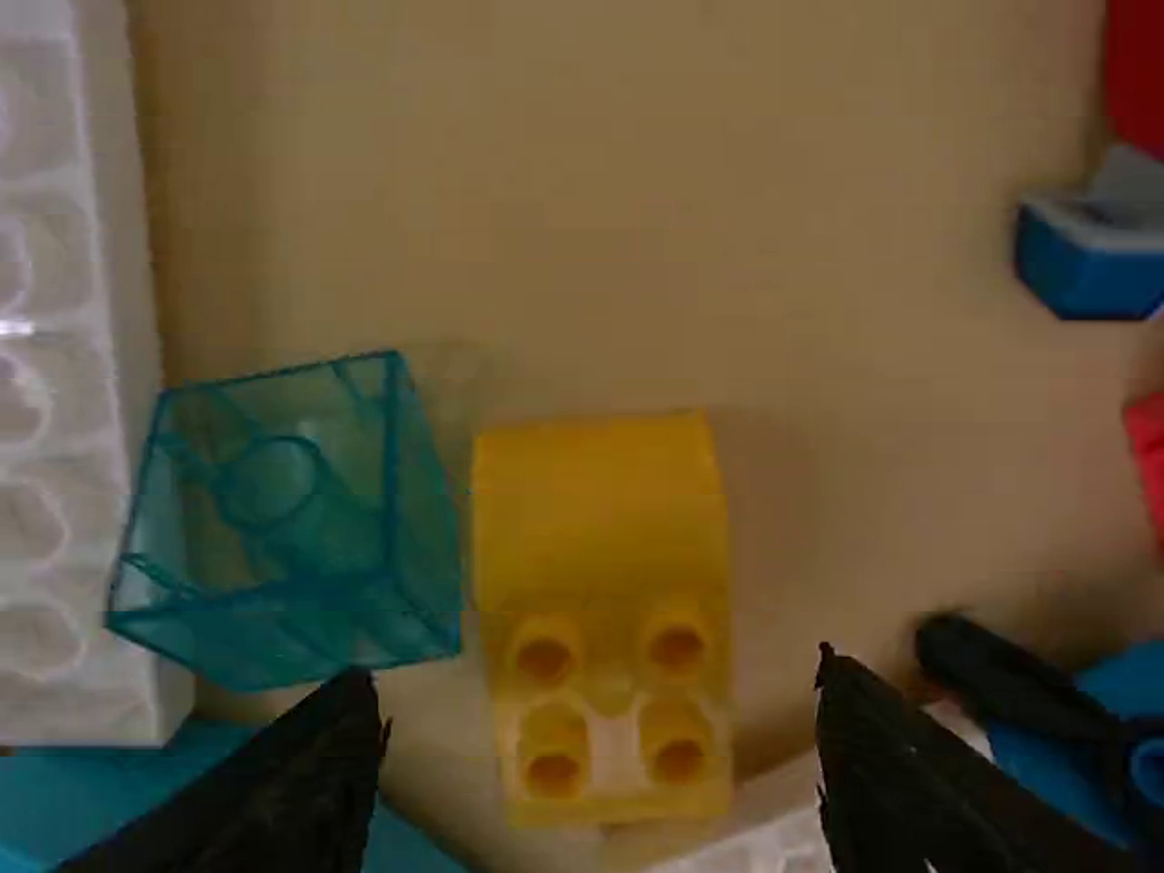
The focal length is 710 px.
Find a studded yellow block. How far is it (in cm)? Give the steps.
Position in the image: (601, 519)
Edges: (593, 418), (616, 821)
Size in pixels = √((616 − 593)² + (821 − 418)²) = 404 px
True size ≈ 5.5 cm
Distance from the camera = focal length × true size ÷ size in pixels = 710 × 5.5 ÷ 404 = 9.7 cm
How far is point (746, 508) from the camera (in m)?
0.108
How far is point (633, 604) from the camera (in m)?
0.088
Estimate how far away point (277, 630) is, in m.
0.089
